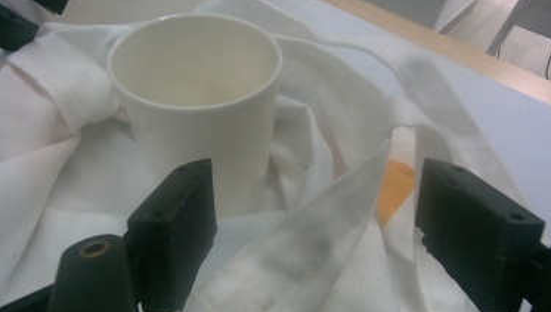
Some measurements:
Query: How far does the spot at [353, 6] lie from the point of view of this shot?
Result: 47.3 cm
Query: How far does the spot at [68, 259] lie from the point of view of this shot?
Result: 6.1 cm
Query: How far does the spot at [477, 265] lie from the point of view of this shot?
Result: 7.3 cm
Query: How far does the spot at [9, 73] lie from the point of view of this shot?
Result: 18.2 cm
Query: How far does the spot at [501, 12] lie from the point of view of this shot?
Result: 202.6 cm
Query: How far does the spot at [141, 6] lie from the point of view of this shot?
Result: 31.8 cm
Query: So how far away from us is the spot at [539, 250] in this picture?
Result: 6.5 cm
